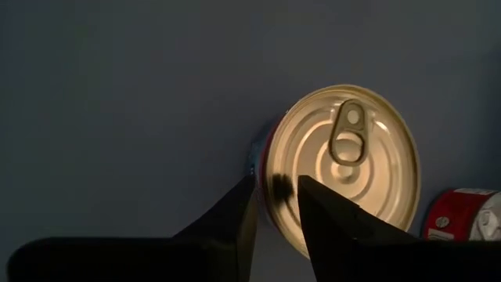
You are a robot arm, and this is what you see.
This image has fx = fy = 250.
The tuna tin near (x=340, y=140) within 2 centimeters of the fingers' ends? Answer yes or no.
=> No.
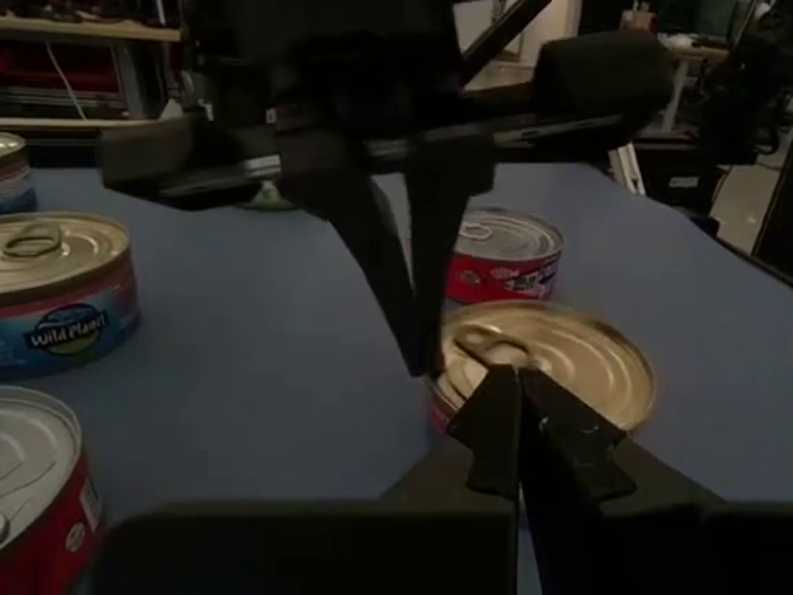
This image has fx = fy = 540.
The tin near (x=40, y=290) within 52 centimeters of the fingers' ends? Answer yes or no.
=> Yes.
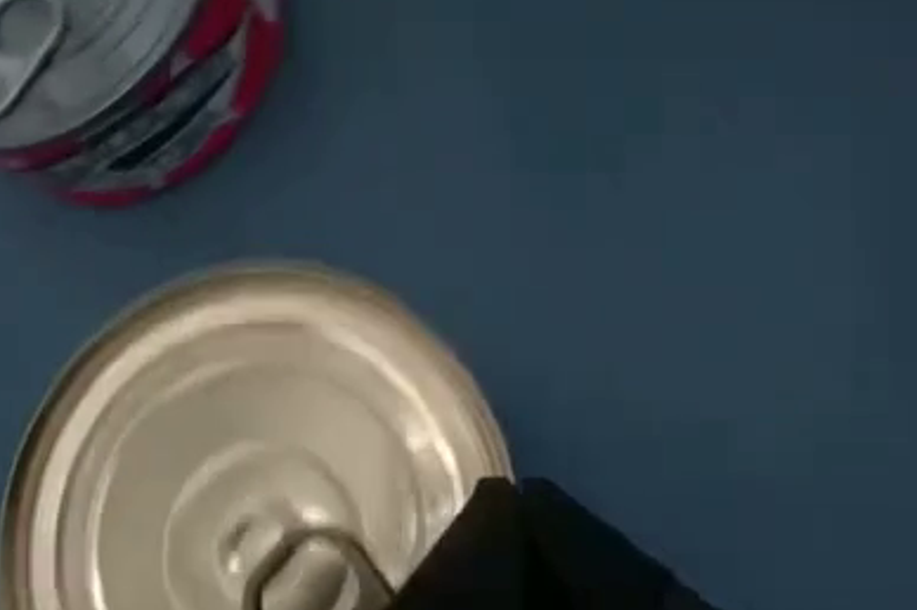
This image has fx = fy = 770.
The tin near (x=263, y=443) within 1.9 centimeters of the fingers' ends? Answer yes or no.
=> No.
